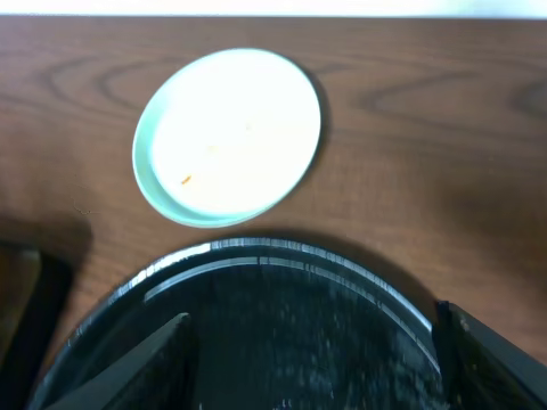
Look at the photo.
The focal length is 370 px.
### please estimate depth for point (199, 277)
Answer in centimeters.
It's 31.3 cm away.

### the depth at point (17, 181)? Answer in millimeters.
Approximately 429 mm.

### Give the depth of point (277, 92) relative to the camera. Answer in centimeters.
Its depth is about 37.0 cm.

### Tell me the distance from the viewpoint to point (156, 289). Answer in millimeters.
317 mm or so.

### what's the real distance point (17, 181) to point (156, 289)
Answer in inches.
Roughly 9.2 in in a straight line.

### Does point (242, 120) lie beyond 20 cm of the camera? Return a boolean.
True

